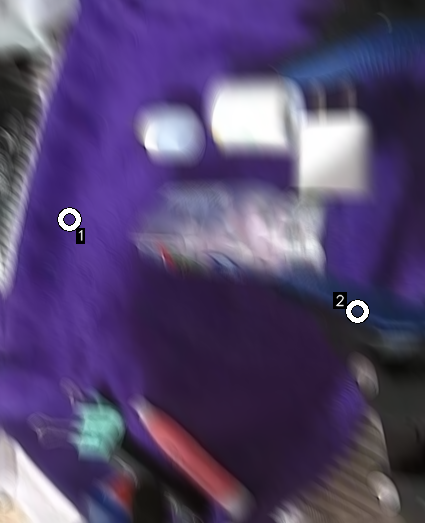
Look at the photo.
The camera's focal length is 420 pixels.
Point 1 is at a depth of 9.8 in.
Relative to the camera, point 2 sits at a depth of 3.4 in.
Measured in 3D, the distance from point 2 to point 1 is 8.0 in.
